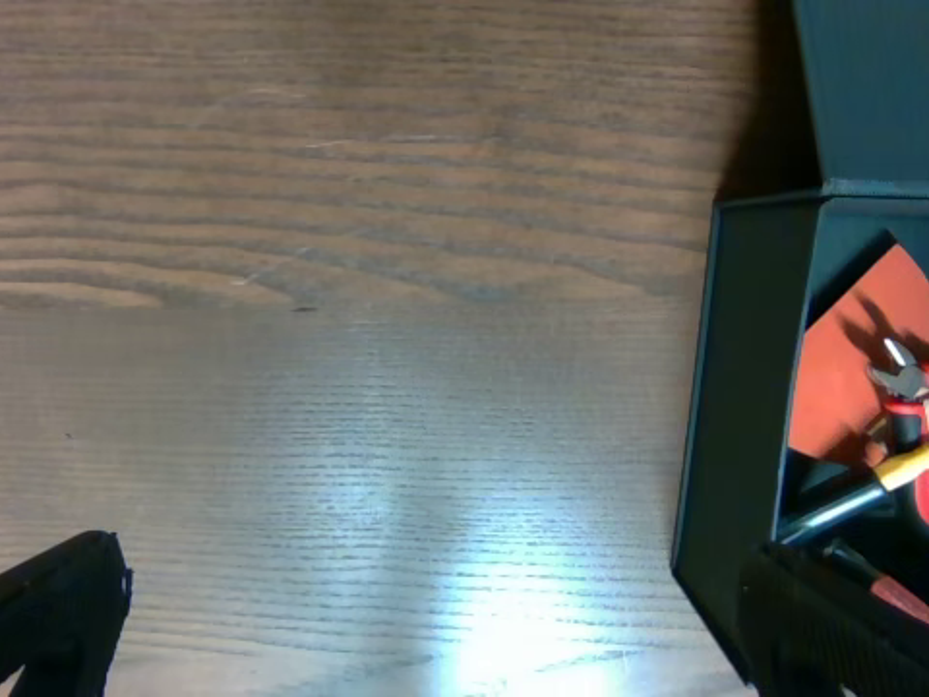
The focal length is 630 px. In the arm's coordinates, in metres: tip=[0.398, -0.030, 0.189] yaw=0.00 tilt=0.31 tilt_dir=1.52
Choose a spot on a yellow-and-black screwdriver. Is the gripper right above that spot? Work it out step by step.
Yellow-and-black screwdriver: at (897, 473)
Spot straight below the gripper: (425, 359)
Offset right in the picture: about 0.196 m
Offset up in the picture: about -0.040 m
Picture right, in the arm's axes = (cos(yaw), sin(yaw)) = (cos(0.00), sin(0.00)) = (1.000, 0.000)
Picture up, in the arm's axes = (-sin(yaw), cos(yaw)) = (0.000, 1.000)
Move = offset right * picture right + offset up * picture up = 0.196 * (1.000, 0.000) + (-0.040) * (0.000, 1.000) = (0.196, -0.040) m
Target = tip + move = (0.398, -0.030) + (0.196, -0.040) = (0.594, -0.070) m
Length of the move = sqrt(0.196^2 + (-0.040)^2) = 0.200 m
Lined up (within 0.02 m)? 0.200 >= 0.02, so no
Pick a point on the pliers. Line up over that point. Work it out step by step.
Pliers: at (918, 380)
Spot straight below the gripper: (425, 359)
Offset right in the picture: about 0.201 m
Offset up in the picture: about -0.001 m
Picture right, in the arm's axes = (cos(yaw), sin(yaw)) = (cos(0.00), sin(0.00)) = (1.000, 0.000)
Picture up, in the arm's axes = (-sin(yaw), cos(yaw)) = (0.000, 1.000)
Move = offset right * picture right + offset up * picture up = 0.201 * (1.000, 0.000) + (-0.001) * (0.000, 1.000) = (0.201, -0.001) m
Target = tip + move = (0.398, -0.030) + (0.201, -0.001) = (0.599, -0.031) m
Length of the move = sqrt(0.201^2 + (-0.001)^2) = 0.201 m
Lined up already (within 0.02 m)? 0.201 >= 0.02, so no
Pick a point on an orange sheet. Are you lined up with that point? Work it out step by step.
Orange sheet: at (887, 306)
Spot straight below the gripper: (425, 359)
Offset right in the picture: about 0.201 m
Offset up in the picture: about 0.028 m
Picture right, in the arm's axes = (cos(yaw), sin(yaw)) = (cos(0.00), sin(0.00)) = (1.000, 0.000)
Picture up, in the arm's axes = (-sin(yaw), cos(yaw)) = (0.000, 1.000)
Move = offset right * picture right + offset up * picture up = 0.201 * (1.000, 0.000) + 0.028 * (0.000, 1.000) = (0.201, 0.028) m
Target = tip + move = (0.398, -0.030) + (0.201, 0.028) = (0.599, -0.002) m
Length of the move = sqrt(0.201^2 + 0.028^2) = 0.203 m
Lined up (within 0.02 m)? 0.203 >= 0.02, so no
